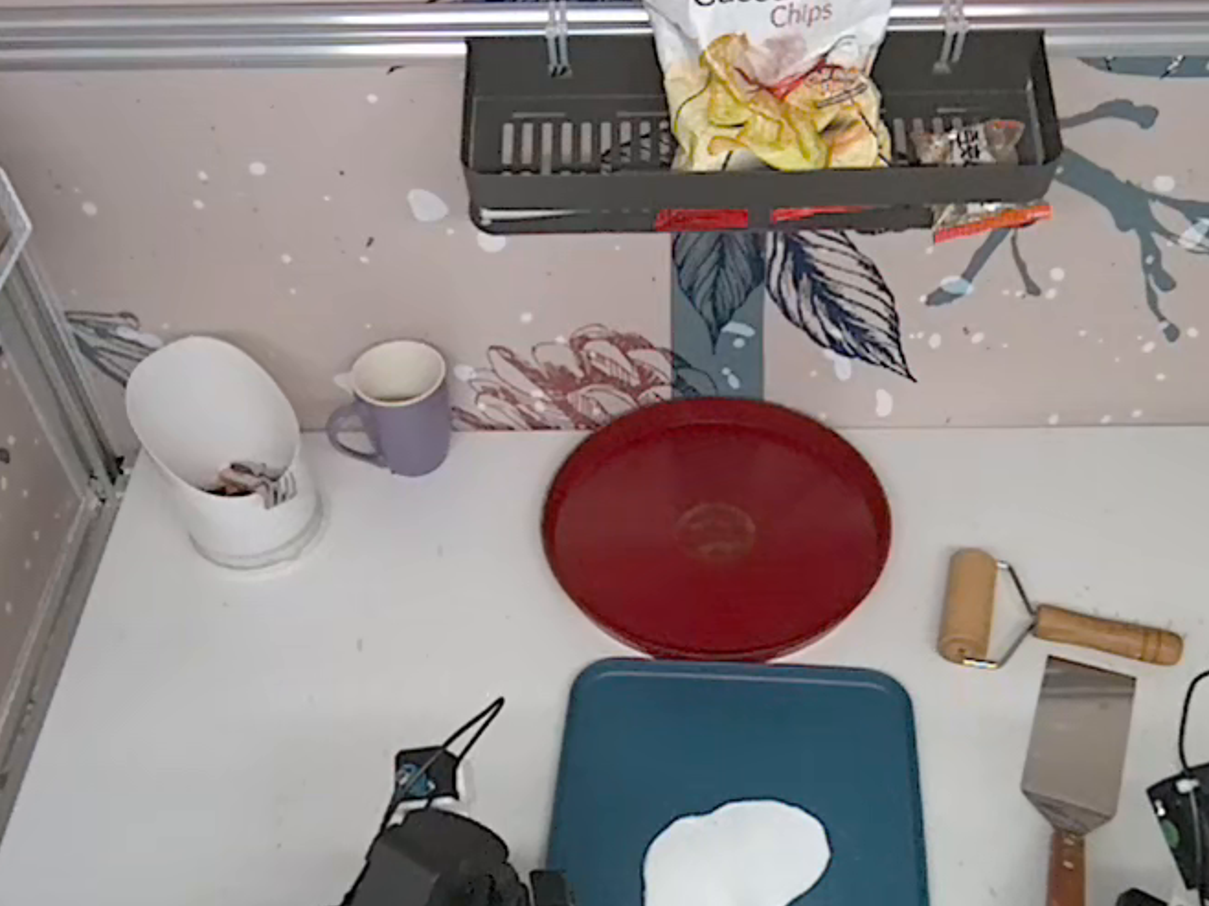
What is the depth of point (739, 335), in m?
1.21
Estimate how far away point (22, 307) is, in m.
1.12
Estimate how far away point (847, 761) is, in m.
1.02
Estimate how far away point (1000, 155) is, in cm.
92.4
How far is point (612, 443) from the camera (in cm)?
125.5
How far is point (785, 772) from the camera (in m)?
1.01
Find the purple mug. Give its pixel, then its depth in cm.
(397, 414), 116.4 cm
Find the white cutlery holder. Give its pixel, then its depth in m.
(219, 416), 1.099 m
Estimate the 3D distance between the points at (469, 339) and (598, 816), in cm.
46.9
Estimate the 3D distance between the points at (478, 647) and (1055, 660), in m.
0.47
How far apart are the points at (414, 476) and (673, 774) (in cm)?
38.8
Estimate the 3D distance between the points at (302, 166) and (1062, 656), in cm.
73.2
